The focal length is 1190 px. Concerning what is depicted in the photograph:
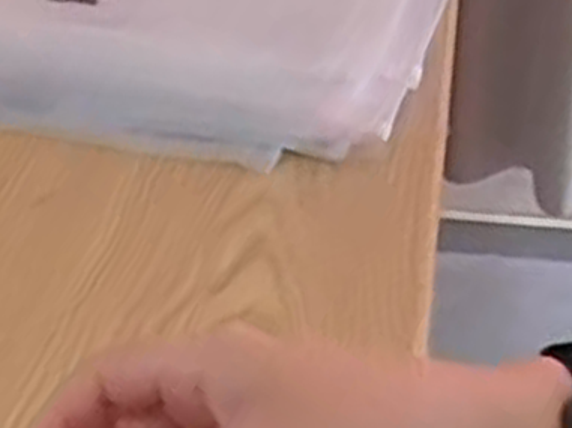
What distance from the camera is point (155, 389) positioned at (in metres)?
0.361

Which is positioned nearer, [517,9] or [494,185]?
[517,9]

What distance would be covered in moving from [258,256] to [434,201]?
0.101 metres

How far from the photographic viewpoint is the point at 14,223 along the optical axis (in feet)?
2.013

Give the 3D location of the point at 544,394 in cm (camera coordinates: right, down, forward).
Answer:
(7.5, 5.2, 35.2)

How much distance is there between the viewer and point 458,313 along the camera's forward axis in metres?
1.884

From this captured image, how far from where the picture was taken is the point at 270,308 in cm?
55.8

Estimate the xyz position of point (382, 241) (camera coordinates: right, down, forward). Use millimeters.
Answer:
(47, 13, 588)

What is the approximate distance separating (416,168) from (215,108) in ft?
0.387

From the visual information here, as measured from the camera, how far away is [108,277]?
0.575 metres

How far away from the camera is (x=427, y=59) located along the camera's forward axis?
70.8 cm

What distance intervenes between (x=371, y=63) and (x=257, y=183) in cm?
11.6

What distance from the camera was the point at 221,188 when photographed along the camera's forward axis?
628mm

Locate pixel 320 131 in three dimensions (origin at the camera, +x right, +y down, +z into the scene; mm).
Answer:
(19, -45, 652)

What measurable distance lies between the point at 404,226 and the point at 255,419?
0.283 m

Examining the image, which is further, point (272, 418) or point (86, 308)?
point (86, 308)

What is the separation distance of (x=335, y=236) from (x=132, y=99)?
5.89 inches

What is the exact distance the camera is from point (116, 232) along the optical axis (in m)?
0.604

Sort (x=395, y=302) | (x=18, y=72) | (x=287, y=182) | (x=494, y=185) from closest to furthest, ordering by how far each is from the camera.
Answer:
(x=395, y=302)
(x=287, y=182)
(x=18, y=72)
(x=494, y=185)

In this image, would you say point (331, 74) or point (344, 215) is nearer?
point (344, 215)

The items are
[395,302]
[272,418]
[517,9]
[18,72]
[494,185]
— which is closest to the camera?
[272,418]

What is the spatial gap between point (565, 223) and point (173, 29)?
1.083m

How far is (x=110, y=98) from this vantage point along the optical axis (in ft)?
2.178
